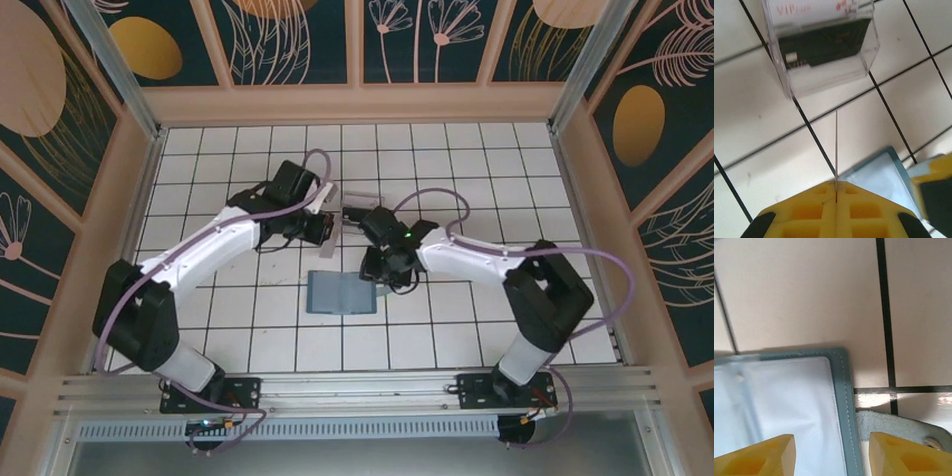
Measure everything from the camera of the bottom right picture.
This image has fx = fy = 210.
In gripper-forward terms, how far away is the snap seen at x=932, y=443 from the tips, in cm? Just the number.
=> 1.9
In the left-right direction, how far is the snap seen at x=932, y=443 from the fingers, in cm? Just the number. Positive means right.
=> 5.8
